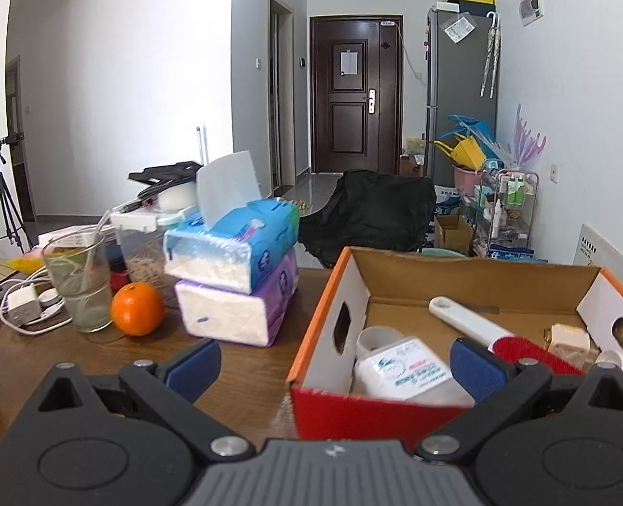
whats closer to the camera the box located at [474, 283] or the point at [523, 94]
Tell me briefly.
Pretty sure it's the box located at [474, 283].

Roughly how far is the point at [338, 407] from the tissue packs located at [242, 245] in the actual scene in cm? Tell me briefly.
roughly 16.6 cm

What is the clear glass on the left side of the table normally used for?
It is normally used for holding drinks.

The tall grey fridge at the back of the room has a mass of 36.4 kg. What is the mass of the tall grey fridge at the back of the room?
36.4 kg

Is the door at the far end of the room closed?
Yes, the door at the far end is closed.

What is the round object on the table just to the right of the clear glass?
It is an orange.

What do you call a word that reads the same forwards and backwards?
A word that reads the same both ways is called a palindrome.

Camera-to-tissue packs located at [242, 245] range in cm? Tell me briefly.
Estimated at 31.2 cm.

